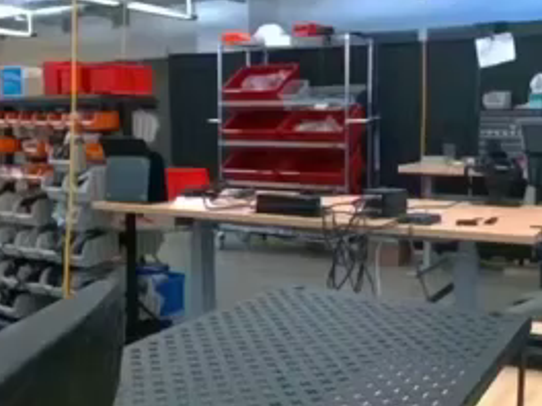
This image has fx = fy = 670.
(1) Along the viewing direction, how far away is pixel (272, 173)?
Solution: 4.7 metres
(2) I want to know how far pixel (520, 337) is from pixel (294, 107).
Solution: 4.1 metres
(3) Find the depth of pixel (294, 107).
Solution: 4.5 metres
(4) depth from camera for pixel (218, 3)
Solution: 5.4 metres
